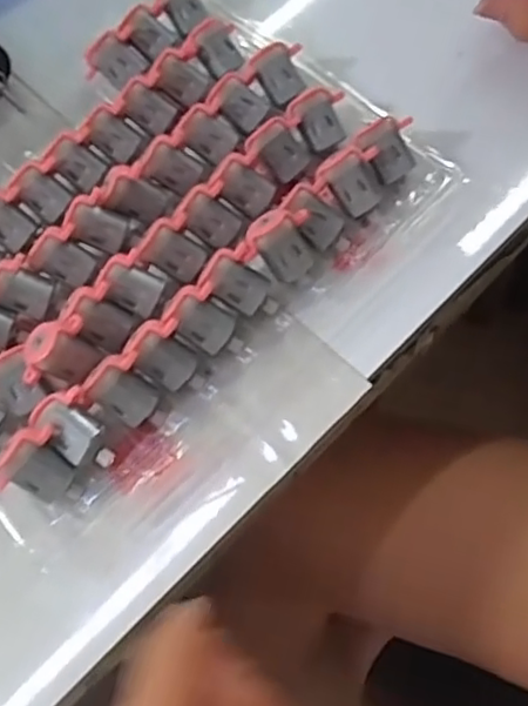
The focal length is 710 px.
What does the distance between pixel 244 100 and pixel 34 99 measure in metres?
0.123

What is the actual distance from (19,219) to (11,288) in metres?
0.040

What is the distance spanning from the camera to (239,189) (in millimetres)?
319

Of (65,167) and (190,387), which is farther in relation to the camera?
(65,167)

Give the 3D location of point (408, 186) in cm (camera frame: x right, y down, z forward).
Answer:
(6.6, -7.7, 32.6)

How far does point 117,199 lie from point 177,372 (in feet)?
0.290

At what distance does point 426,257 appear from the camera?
32.1 cm

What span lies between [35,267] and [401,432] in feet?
0.753

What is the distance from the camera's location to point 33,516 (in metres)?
0.288

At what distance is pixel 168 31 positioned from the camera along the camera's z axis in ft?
1.215

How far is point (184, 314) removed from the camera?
0.964 ft

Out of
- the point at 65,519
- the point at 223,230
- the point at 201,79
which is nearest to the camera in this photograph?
the point at 65,519

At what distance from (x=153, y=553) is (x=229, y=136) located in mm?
192

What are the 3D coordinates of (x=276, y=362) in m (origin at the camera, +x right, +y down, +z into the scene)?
(0.005, 0.004, 0.305)

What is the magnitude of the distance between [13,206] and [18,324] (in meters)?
0.057

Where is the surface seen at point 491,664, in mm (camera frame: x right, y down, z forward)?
(124, 170, 398)

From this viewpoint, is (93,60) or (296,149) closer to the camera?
(296,149)

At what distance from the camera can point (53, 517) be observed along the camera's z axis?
0.287 m

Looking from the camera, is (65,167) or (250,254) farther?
(65,167)

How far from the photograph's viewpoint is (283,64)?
1.124ft

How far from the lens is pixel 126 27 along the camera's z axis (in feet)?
1.174

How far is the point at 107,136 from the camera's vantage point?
1.120 feet

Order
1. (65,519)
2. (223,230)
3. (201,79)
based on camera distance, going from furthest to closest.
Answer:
(201,79) > (223,230) > (65,519)
